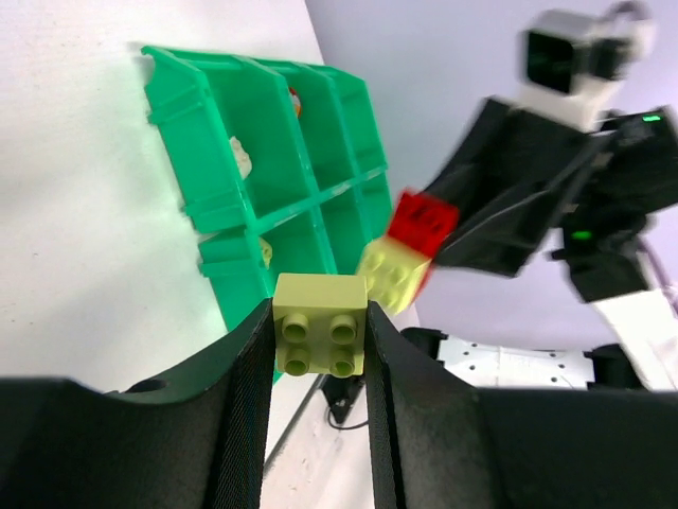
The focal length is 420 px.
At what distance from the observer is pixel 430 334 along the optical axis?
0.598m

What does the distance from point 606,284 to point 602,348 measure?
0.230m

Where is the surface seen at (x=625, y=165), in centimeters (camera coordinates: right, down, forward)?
(20.6, -6.5, 29.3)

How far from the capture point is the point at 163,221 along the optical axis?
0.386 meters

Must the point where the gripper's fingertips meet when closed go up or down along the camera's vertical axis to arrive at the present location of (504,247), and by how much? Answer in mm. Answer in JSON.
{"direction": "up", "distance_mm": 24}

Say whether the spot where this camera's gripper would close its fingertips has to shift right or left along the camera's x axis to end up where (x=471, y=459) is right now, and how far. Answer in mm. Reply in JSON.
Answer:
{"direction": "right", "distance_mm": 19}

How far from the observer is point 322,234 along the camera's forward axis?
1.579ft

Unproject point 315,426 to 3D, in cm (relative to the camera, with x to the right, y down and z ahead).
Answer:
(-3.0, 22.9, 55.8)

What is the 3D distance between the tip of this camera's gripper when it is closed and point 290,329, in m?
0.016

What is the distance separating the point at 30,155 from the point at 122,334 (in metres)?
0.150

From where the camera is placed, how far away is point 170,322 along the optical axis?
1.253 ft

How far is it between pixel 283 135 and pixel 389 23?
1.116 ft

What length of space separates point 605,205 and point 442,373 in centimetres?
31.0

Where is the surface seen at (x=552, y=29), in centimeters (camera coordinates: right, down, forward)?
(12.9, -13.7, 24.7)

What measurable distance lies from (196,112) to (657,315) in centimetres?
47.1

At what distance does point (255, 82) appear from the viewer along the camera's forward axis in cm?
43.6

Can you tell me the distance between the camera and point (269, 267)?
0.515 metres

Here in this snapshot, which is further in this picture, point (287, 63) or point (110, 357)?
point (287, 63)

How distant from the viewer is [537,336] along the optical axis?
2.826ft

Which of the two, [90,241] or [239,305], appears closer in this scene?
[90,241]

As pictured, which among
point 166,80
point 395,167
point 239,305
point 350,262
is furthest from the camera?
point 395,167

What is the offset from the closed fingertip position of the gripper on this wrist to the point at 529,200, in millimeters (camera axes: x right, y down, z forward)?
(120, -51, 96)

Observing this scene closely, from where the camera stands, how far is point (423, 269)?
0.761ft

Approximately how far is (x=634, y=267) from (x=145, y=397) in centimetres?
38.6

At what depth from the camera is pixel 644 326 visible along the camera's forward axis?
16.13 inches

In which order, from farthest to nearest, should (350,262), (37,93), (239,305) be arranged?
1. (350,262)
2. (239,305)
3. (37,93)

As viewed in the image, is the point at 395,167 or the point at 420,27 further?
the point at 395,167
